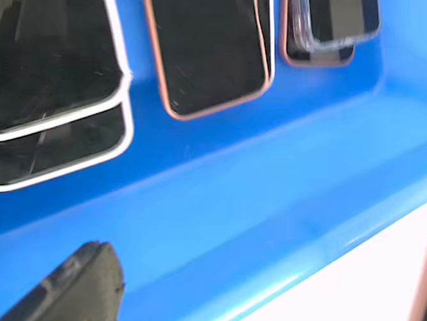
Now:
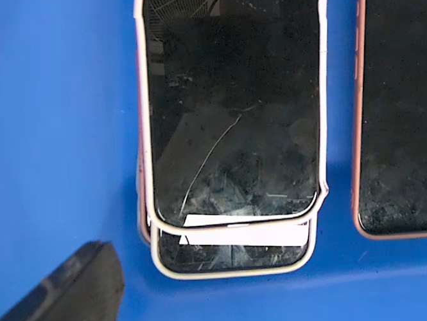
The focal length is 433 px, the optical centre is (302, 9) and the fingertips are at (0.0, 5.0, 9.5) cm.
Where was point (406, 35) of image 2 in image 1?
out of view
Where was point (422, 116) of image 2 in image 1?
[204, 14]
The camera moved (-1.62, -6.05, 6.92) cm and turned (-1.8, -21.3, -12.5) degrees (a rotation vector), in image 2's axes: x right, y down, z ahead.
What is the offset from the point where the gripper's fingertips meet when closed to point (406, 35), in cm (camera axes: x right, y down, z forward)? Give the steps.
Same point in image 1: out of view, so can't triangulate
Depth by eye ≈ 21.7 cm
Right of the camera = (x − centre x) × depth / focal length = (406 − 302) × 21.7 / 433 = 5.2 cm
Down from the camera = (y − centre y) × depth / focal length = (35 − 9) × 21.7 / 433 = 1.3 cm
From the fingertips = (right, down, depth) − fingertips = (5.2, 1.3, 21.7) − (0.0, 5.0, 9.5) = (5.2, -3.7, 12.2) cm
Would closing now pinch that exact spot? no
